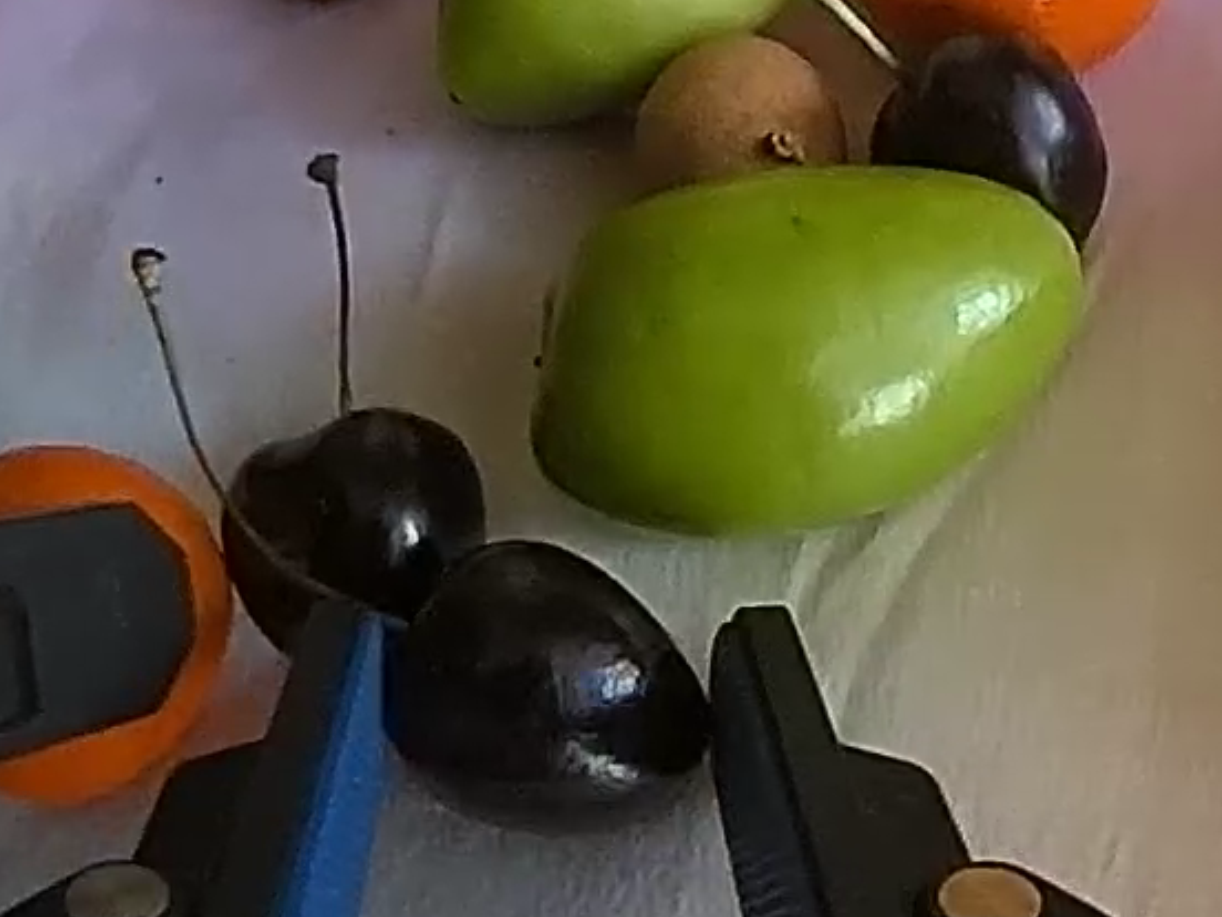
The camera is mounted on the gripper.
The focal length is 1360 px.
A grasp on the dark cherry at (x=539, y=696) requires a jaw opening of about 1 in.
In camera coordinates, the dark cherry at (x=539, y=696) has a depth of 4 in.
